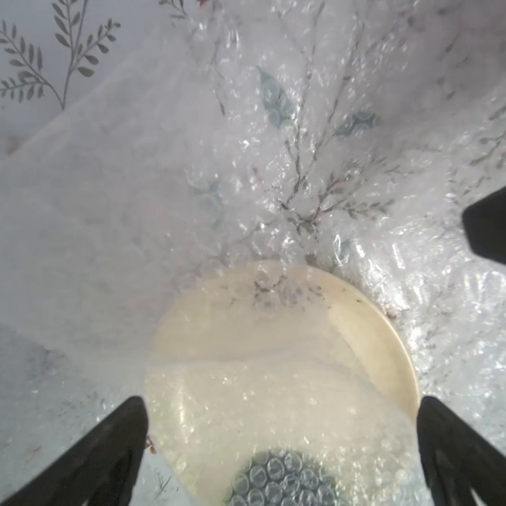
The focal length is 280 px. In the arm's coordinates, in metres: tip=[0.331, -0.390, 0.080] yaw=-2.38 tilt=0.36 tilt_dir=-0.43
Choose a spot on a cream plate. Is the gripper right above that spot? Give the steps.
Cream plate: at (287, 332)
Spot straight below the gripper: (304, 327)
Error right in the image ≈ -0.011 m
Error up in the image ≈ -0.004 m
Image right, in the arm's axes = (cos(yaw), sin(yaw)) = (cos(-2.38), sin(-2.38)) = (-0.724, -0.690)
Image up, in the arm's axes = (-sin(yaw), cos(yaw)) = (0.690, -0.724)
Move = error right × image right + error up × image up = -0.011 × (-0.724, -0.690) + (-0.004) × (0.690, -0.724) = (0.005, 0.010) m
Goal = tip + move = (0.331, -0.390) + (0.005, 0.010) = (0.336, -0.380) m
Distance to move = √(0.005² + 0.010²) = 0.011 m
Lined up (within 0.02 m)? 0.011 < 0.02, so yes
